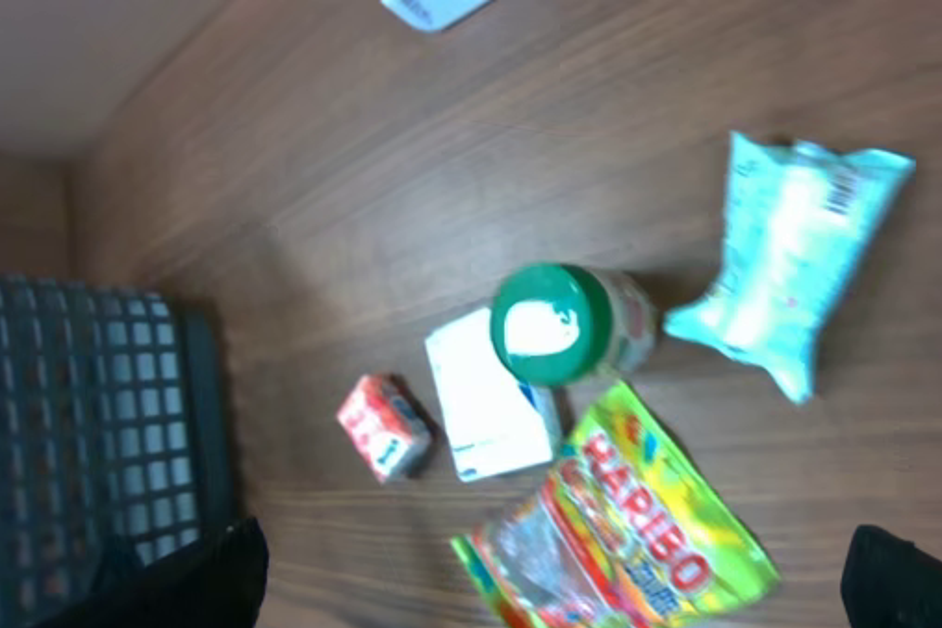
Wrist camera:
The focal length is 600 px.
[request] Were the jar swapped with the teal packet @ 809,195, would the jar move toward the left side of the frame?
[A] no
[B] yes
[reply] A
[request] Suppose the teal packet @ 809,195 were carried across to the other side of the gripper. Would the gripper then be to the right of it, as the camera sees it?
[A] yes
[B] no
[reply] A
